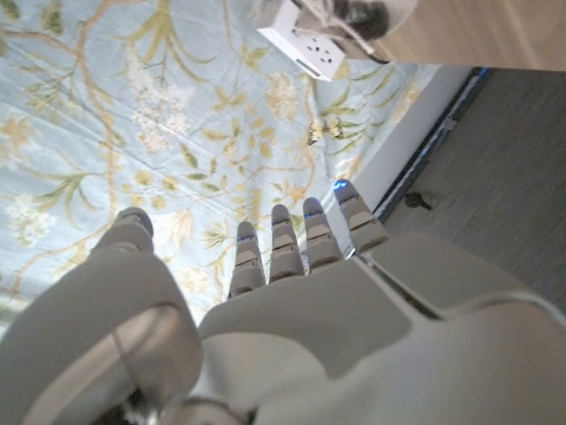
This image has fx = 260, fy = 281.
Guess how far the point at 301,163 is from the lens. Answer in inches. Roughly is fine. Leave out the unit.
24

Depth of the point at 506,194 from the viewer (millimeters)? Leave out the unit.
1297

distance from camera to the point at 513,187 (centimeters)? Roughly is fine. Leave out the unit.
129

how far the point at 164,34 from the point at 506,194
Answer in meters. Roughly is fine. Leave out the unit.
1.49

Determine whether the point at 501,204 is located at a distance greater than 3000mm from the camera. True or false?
False

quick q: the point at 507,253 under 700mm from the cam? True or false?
False

